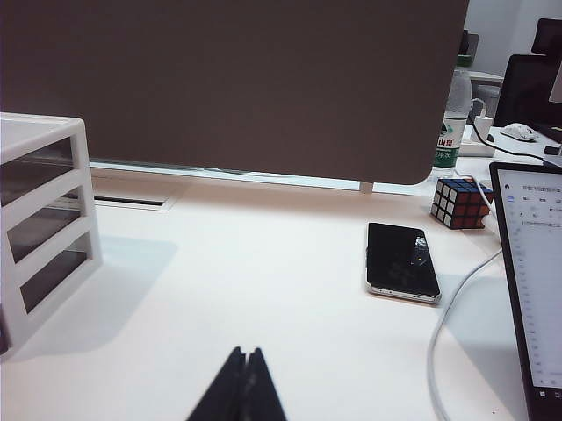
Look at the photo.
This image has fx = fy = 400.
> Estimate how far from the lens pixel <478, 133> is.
Roughly 91.1 centimetres.
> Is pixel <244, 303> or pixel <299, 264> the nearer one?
Closer: pixel <244, 303>
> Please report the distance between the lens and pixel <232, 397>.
The depth is 8.2 centimetres.
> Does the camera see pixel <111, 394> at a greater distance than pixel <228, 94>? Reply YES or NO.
NO
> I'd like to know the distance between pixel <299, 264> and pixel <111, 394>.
Roughly 23.0 centimetres.
